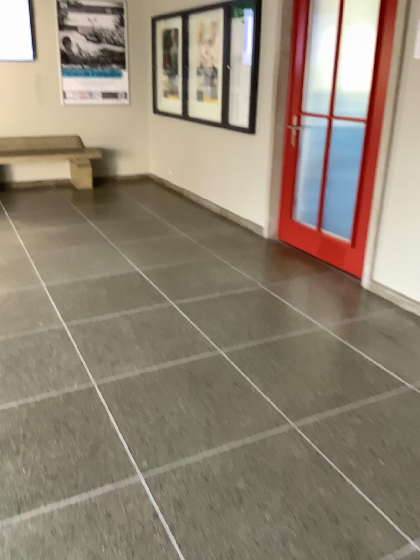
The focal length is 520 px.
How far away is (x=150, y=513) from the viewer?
181cm

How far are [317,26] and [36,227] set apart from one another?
3.01m

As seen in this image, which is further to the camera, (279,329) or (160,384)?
(279,329)

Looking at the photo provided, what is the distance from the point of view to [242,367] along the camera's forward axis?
269 centimetres

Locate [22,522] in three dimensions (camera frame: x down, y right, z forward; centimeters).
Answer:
(81, -63, 177)

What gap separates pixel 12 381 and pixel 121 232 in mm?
2473

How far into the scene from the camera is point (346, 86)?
360 cm

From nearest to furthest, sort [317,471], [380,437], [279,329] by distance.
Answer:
[317,471] → [380,437] → [279,329]

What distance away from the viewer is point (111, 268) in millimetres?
3962

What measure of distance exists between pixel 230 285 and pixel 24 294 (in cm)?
140

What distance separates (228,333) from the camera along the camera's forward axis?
3.04m

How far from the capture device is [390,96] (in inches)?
127

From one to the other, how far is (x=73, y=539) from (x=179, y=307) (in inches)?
70.7

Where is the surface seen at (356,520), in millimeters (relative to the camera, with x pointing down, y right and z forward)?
(814, 497, 1790)

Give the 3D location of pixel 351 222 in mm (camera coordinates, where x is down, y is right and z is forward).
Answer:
(-419, 1028, 3776)

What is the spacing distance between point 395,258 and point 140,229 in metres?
2.41

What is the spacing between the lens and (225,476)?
197 cm

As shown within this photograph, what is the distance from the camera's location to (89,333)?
118 inches

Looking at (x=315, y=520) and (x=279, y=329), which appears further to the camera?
(x=279, y=329)

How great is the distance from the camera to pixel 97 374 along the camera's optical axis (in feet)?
8.53

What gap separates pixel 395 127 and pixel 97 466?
258 cm

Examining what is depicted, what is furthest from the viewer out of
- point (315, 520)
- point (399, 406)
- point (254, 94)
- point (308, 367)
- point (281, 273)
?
point (254, 94)

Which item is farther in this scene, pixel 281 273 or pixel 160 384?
pixel 281 273
